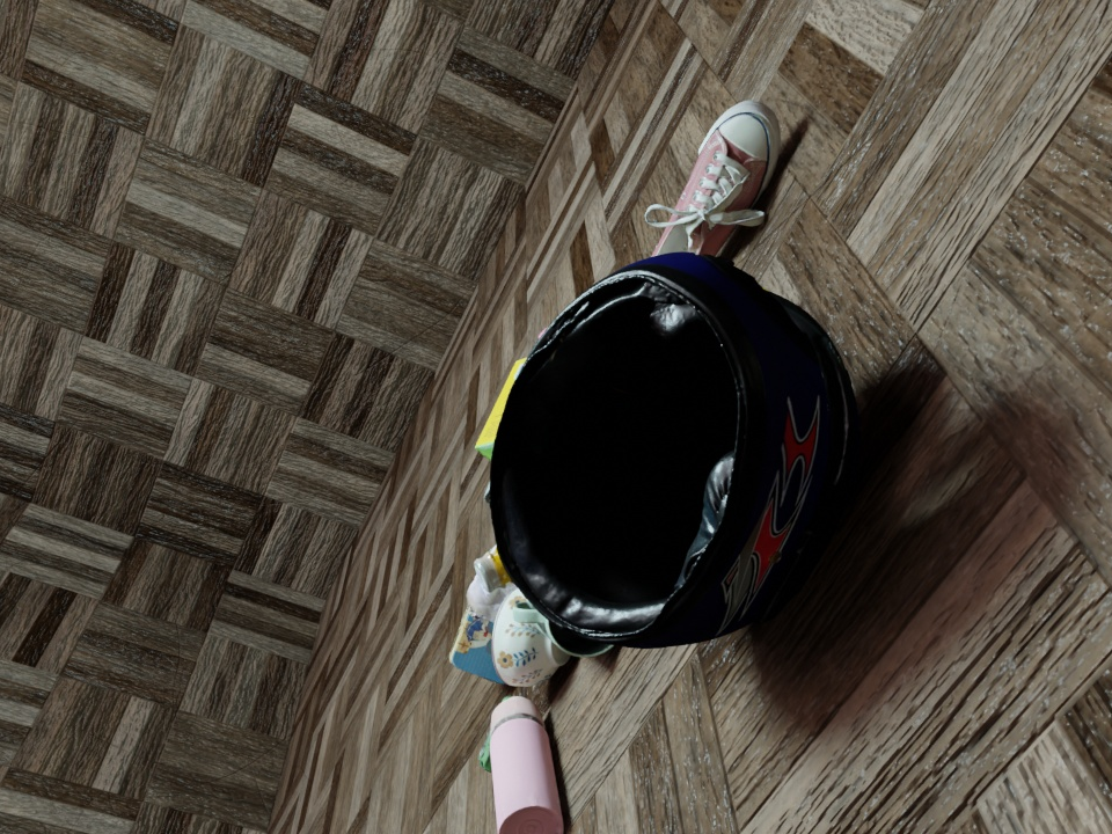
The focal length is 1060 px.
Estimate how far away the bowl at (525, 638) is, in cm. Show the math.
Opposite edges: (503, 600), (551, 676)
True size ≈ 10.3 cm
Size in the image = √((551 − 503)² + (676 − 600)²) = 90 px
Distance = focal length × true size / size in the image = 1060 × 10.3 / 90 = 121.3 cm
